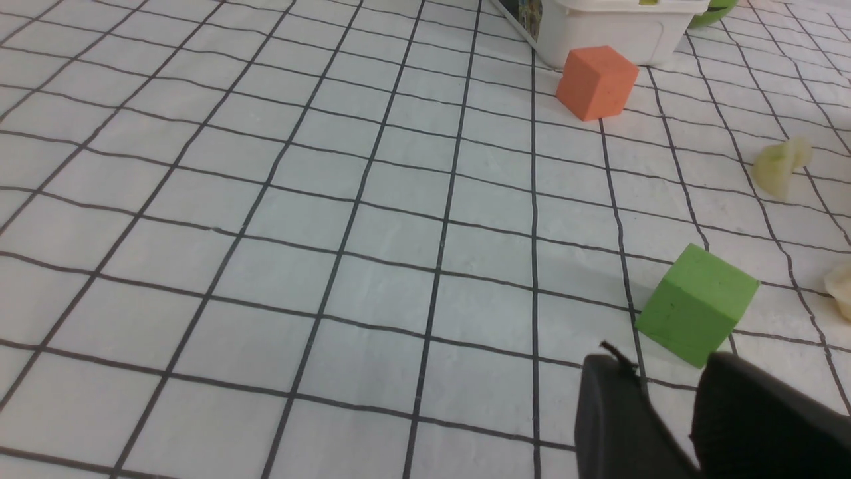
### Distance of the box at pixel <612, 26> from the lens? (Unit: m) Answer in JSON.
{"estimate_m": 0.440}

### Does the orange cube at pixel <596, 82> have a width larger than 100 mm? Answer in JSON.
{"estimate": false}

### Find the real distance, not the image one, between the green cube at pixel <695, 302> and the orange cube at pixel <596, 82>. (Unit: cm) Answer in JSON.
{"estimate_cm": 19.4}

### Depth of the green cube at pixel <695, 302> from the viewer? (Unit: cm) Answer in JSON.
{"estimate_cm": 25.4}

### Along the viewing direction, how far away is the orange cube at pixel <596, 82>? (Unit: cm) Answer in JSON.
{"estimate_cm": 39.7}

